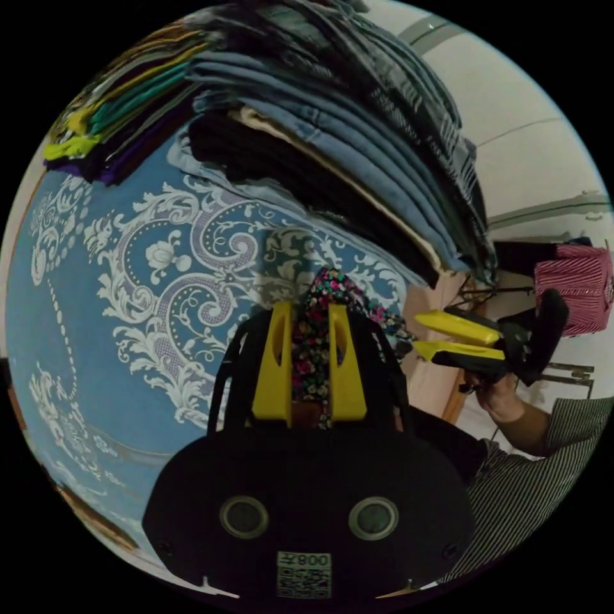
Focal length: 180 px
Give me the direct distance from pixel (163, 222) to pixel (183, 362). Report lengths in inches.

8.9 inches

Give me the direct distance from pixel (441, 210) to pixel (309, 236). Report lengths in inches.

8.1 inches

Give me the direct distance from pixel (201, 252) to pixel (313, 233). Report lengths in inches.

7.4 inches

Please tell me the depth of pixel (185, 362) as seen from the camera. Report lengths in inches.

9.1 inches

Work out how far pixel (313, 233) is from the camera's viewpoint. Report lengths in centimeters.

29.5 centimeters

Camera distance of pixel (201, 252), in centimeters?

23.7 centimeters

